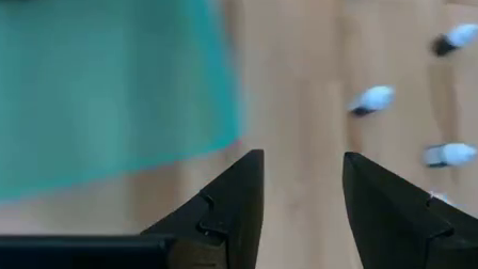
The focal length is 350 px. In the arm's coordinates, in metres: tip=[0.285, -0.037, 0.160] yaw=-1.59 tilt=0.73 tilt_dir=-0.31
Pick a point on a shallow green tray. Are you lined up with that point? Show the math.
Shallow green tray: at (74, 68)
Spot straight below the gripper: (241, 206)
Error right in the image ≈ -0.127 m
Error up in the image ≈ 0.095 m
Image right, in the arm's axes = (cos(yaw), sin(yaw)) = (cos(-1.59), sin(-1.59)) = (-0.019, -1.000)
Image up, in the arm's axes = (-sin(yaw), cos(yaw)) = (1.000, -0.019)
Move = error right * image right + error up * image up = -0.127 * (-0.019, -1.000) + 0.095 * (1.000, -0.019) = (0.097, 0.125) m
Goal = tip + move = (0.285, -0.037) + (0.097, 0.125) = (0.382, 0.088) m
Length of the move = sqrt(0.097^2 + 0.125^2) = 0.158 m
Lined up (within 0.02 m)? 0.158 >= 0.02, so no
